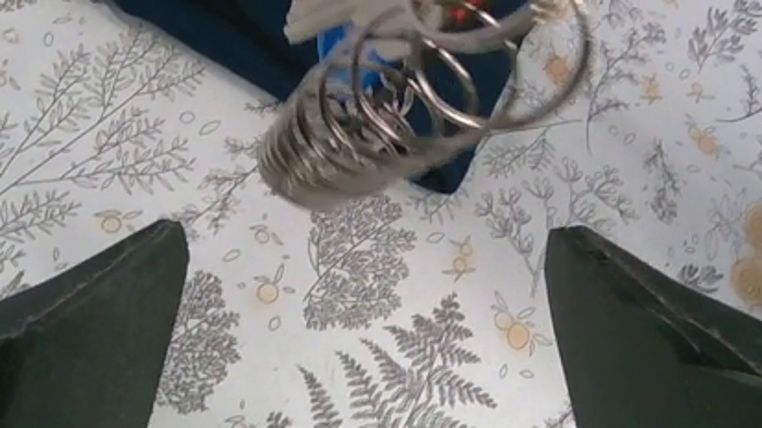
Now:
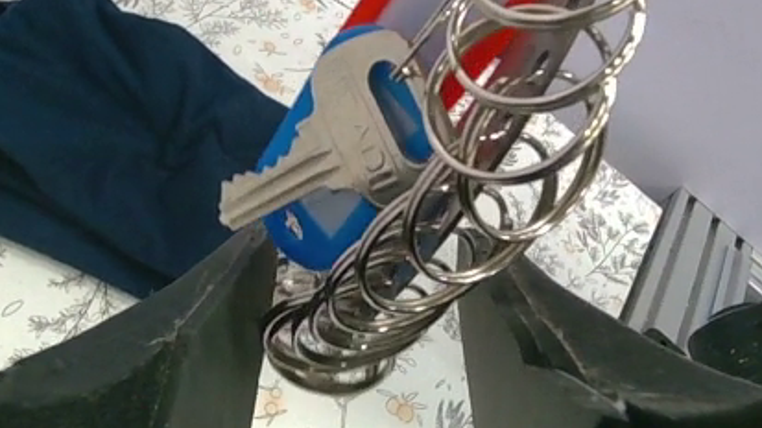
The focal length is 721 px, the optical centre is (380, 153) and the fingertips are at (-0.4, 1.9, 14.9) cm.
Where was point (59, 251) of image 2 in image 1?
[256, 75]
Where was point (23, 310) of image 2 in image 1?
[219, 131]
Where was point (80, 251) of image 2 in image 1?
[275, 77]
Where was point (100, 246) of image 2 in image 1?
[292, 74]
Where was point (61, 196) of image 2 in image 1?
[258, 16]
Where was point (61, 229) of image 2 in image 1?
[258, 52]
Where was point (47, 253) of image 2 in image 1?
[244, 76]
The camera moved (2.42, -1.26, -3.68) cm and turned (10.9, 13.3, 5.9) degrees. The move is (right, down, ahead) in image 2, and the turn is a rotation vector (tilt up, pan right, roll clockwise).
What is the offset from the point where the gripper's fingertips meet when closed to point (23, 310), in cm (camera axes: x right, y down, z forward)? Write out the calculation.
In image 1: (219, 131)
Lens distortion: small
With the camera's turn undone = (219, 131) rotated by (-10.9, -13.3, -5.9) degrees = (32, 301)
Shift in x = 32 - 23 = 9 px, too small to triangulate
Depth ≈ 34.4 cm
Right of the camera ≈ -17.3 cm
Down from the camera ≈ 7.6 cm
Offset = (right, down, depth) - fingertips = (-17.3, 7.6, 34.4) - (-0.4, 1.9, 14.9) = (-16.9, 5.7, 19.5) cm
Is that point where the fingertips would close? no
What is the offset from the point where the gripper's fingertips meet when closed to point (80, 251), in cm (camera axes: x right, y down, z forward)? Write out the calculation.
In image 1: (275, 77)
Lens distortion: small, but there's too little parallax to triangulate reliably
Depth ≈ 36.6 cm
Right of the camera ≈ -15.4 cm
Down from the camera ≈ 5.0 cm
Offset = (right, down, depth) - fingertips = (-15.4, 5.0, 36.6) - (-0.4, 1.9, 14.9) = (-15.0, 3.1, 21.7) cm
Is that point where the fingertips would close? no
